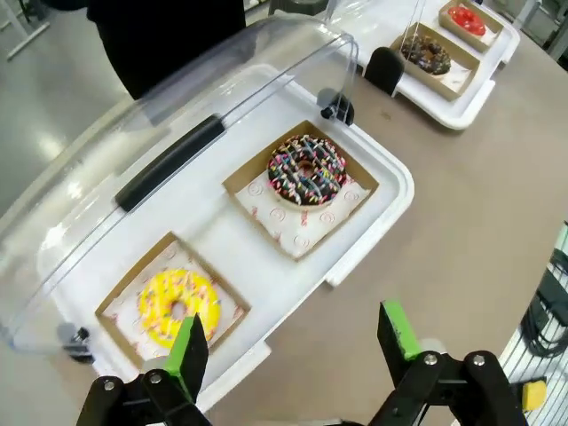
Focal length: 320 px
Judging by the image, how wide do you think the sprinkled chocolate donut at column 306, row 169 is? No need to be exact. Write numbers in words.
nine centimetres
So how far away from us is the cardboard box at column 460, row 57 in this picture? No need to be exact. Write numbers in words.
forty-eight centimetres
